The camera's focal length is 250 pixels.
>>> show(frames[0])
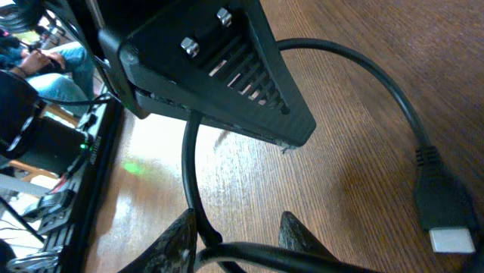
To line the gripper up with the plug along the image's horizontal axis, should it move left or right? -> right
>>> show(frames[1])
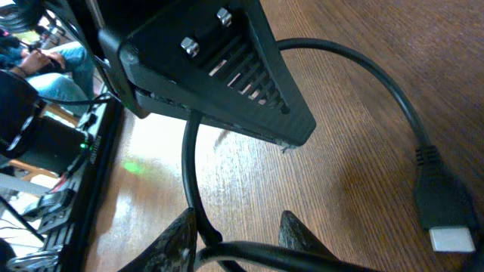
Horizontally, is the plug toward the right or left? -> right
